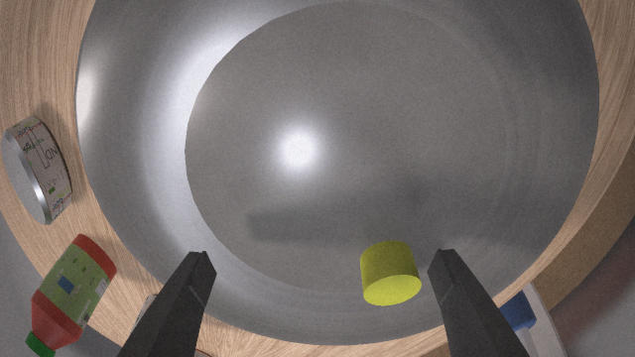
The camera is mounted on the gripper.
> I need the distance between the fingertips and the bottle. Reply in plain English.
The bottle is 21.3 cm away.
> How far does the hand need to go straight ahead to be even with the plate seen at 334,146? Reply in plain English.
2.1 cm from the fingertips.
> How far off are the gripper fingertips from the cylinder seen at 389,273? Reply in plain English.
roughly 3.1 cm
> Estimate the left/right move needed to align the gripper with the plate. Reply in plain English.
From here, 0.4 cm right.
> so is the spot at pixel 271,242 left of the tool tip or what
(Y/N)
Y
